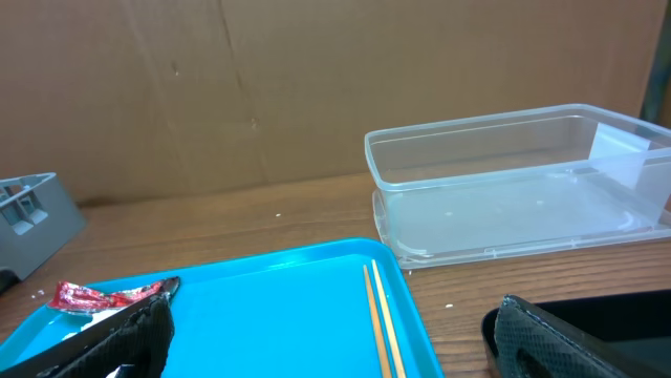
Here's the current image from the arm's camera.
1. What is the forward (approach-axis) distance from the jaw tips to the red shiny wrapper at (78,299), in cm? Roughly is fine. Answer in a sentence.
The fingertips would come level with the red shiny wrapper at (78,299) after a forward move of 21 centimeters.
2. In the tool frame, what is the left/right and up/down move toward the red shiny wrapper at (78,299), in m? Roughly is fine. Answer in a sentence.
The alignment correction needed for the red shiny wrapper at (78,299) in the end effector's frame is 0.28 meters to the left and 0.19 meters down.
